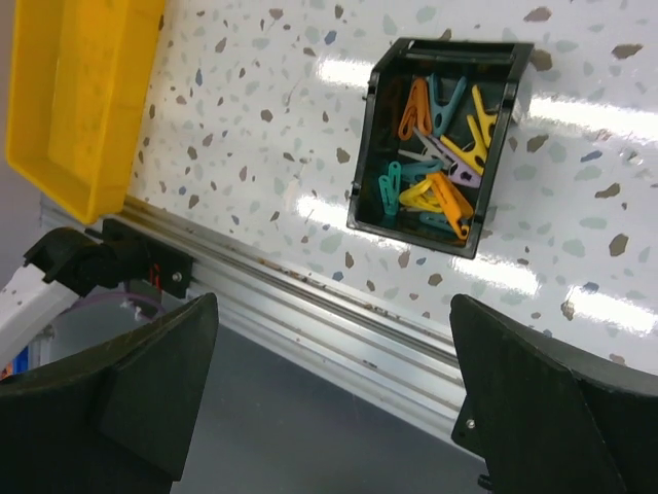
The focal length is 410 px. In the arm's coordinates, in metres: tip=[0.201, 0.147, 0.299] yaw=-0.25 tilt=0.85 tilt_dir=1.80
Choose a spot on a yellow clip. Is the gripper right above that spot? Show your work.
Yellow clip: pixel (483, 115)
Spot straight below the gripper: (458, 240)
Gap right in the image ~ 0.008 m
Gap up in the image ~ 0.109 m
Image right, in the arm's axes = (cos(yaw), sin(yaw)) = (cos(-0.25), sin(-0.25)) = (0.969, -0.247)
Image up, in the arm's axes = (-sin(yaw), cos(yaw)) = (0.247, 0.969)
Move = gap right * image right + gap up * image up = 0.008 * (0.969, -0.247) + 0.109 * (0.247, 0.969) = (0.035, 0.104) m
Target = tip + move = (0.201, 0.147) + (0.035, 0.104) = (0.236, 0.251) m
Distance to move = sqrt(0.035**2 + 0.104**2) = 0.110 m
Lined up (within 0.02 m)? 0.110 >= 0.02, so no
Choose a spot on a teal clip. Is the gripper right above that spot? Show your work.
Teal clip: pixel (442, 112)
Spot straight below the gripper: (458, 240)
Gap right in the image ~ -0.029 m
Gap up in the image ~ 0.115 m
Image right, in the arm's axes = (cos(yaw), sin(yaw)) = (cos(-0.25), sin(-0.25)) = (0.969, -0.247)
Image up, in the arm's axes = (-sin(yaw), cos(yaw)) = (0.247, 0.969)
Move = gap right * image right + gap up * image up = -0.029 * (0.969, -0.247) + 0.115 * (0.247, 0.969) = (0.000, 0.119) m
Target = tip + move = (0.201, 0.147) + (0.000, 0.119) = (0.201, 0.266) m
Distance to move = sqrt(0.000**2 + 0.119**2) = 0.119 m
Lined up (within 0.02 m)? 0.119 >= 0.02, so no
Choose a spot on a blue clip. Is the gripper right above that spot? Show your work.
Blue clip: pixel (414, 172)
Spot straight below the gripper: (458, 240)
Gap right in the image ~ -0.053 m
Gap up in the image ~ 0.060 m
Image right, in the arm's axes = (cos(yaw), sin(yaw)) = (cos(-0.25), sin(-0.25)) = (0.969, -0.247)
Image up, in the arm's axes = (-sin(yaw), cos(yaw)) = (0.247, 0.969)
Move = gap right * image right + gap up * image up = -0.053 * (0.969, -0.247) + 0.060 * (0.247, 0.969) = (-0.037, 0.071) m
Target = tip + move = (0.201, 0.147) + (-0.037, 0.071) = (0.164, 0.218) m
Distance to move = sqrt((-0.037)**2 + 0.071**2) = 0.080 m
Lined up (within 0.02 m)? 0.080 >= 0.02, so no
